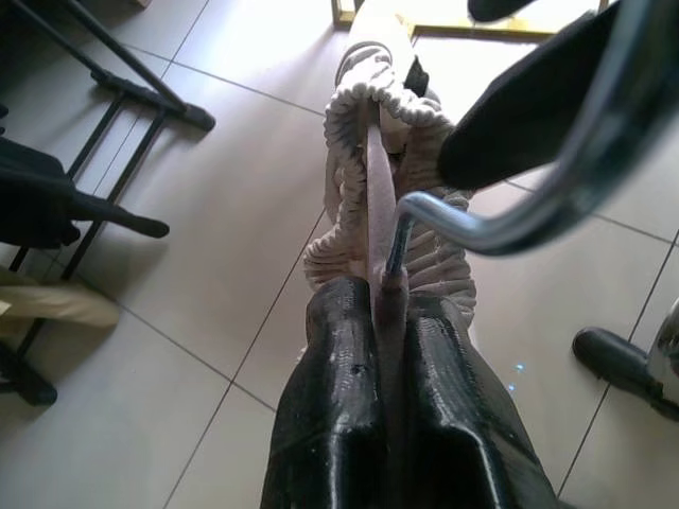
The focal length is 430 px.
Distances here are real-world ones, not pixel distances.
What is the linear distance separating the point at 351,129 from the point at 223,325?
0.779 metres

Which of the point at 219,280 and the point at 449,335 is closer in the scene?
the point at 449,335

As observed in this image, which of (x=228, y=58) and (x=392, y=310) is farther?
(x=228, y=58)

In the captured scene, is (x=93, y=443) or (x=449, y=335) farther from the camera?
(x=93, y=443)

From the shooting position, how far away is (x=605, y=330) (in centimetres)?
68.7

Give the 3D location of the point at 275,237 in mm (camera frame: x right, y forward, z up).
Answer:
(-128, 862, 31)

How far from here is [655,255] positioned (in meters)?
0.690

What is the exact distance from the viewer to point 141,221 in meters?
0.873

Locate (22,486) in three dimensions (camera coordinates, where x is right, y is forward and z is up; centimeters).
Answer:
(-65.6, 89.5, -48.6)

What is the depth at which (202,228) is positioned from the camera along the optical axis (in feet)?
2.998

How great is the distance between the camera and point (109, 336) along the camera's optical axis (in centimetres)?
92.1

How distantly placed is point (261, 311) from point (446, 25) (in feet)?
2.219

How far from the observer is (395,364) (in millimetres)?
75

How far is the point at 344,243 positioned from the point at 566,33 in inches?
3.37

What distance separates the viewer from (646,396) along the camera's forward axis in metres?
0.648

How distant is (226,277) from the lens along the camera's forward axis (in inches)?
34.43

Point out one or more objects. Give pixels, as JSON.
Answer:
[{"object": "hanger", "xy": [483, 232]}]

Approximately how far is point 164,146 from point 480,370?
1.057 metres
